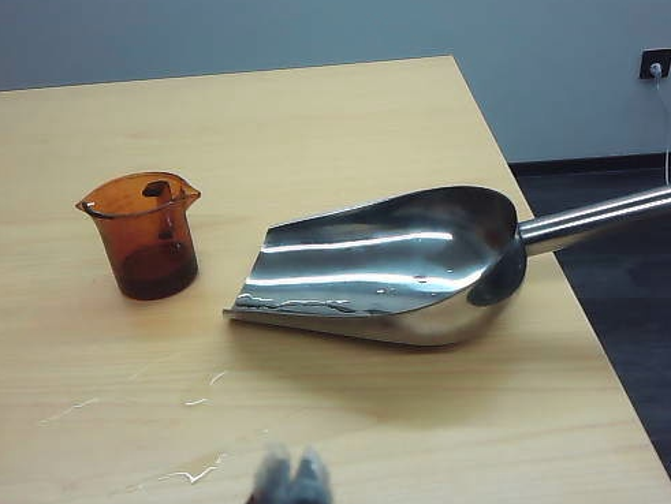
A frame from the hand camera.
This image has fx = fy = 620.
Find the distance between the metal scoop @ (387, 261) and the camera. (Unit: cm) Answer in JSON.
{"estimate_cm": 38}
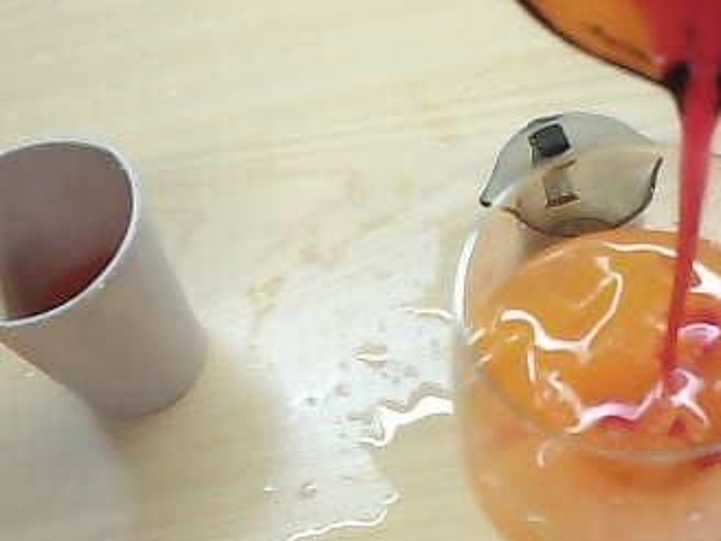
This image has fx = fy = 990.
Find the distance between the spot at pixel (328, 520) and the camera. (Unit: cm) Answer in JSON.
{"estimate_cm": 37}
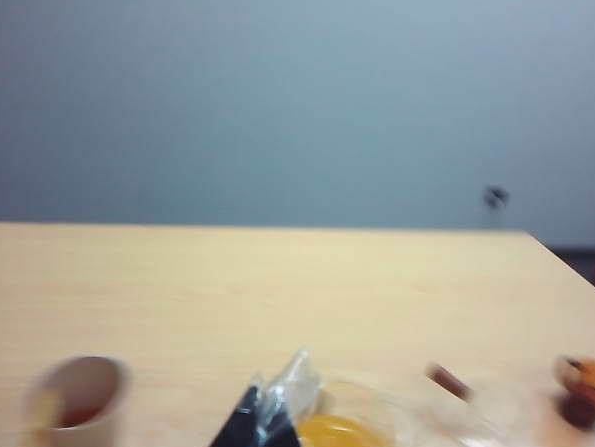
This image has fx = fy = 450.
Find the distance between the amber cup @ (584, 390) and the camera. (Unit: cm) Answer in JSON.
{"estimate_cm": 50}
